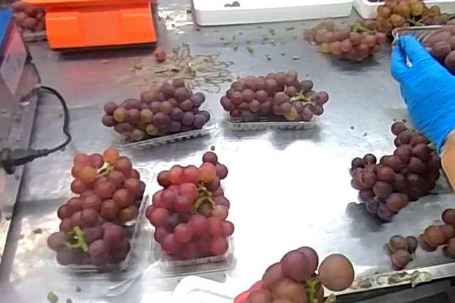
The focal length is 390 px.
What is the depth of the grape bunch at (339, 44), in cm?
99.3
